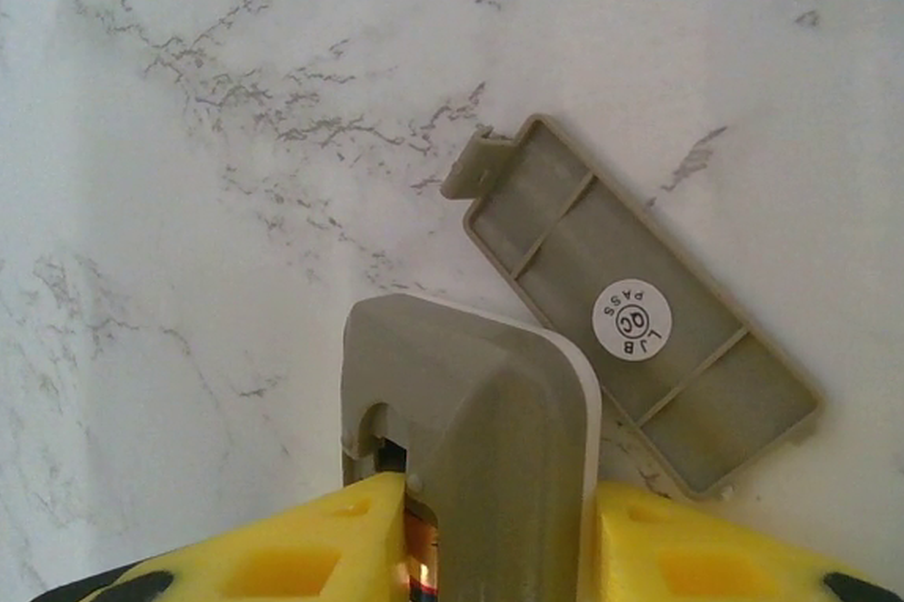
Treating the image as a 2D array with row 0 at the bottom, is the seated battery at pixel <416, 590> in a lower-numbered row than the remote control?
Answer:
yes
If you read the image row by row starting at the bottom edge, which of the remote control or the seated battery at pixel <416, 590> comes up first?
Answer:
the seated battery
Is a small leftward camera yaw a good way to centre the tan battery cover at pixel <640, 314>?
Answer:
no
